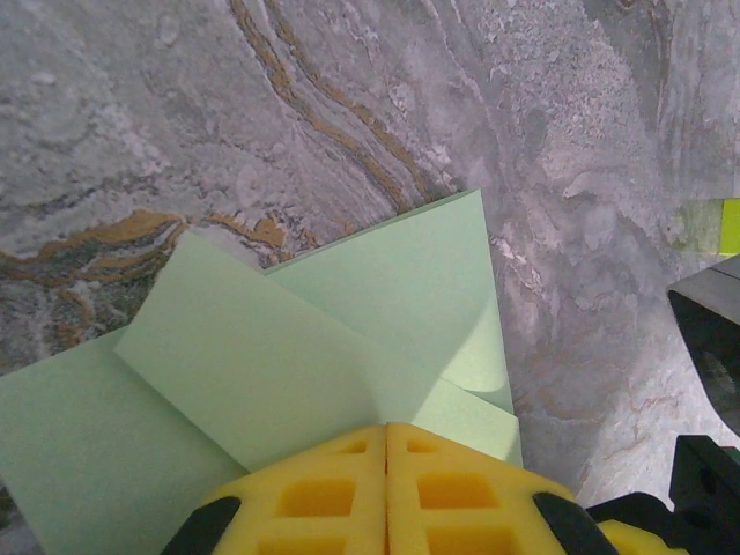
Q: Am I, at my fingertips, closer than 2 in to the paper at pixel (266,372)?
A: yes
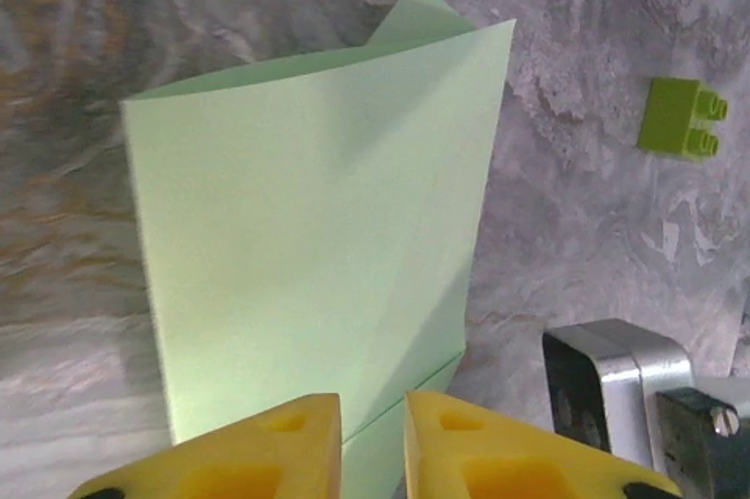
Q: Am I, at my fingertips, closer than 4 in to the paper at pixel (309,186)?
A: yes
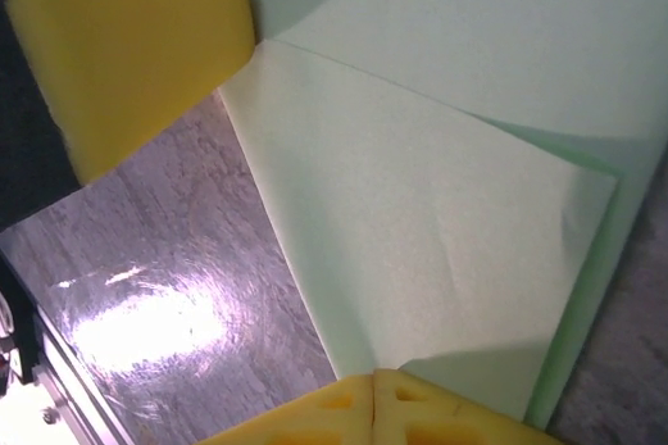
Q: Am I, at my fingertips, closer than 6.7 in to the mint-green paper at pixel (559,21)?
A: yes
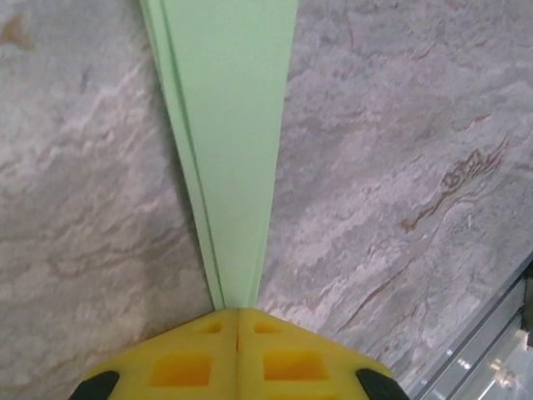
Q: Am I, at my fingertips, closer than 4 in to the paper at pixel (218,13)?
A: yes
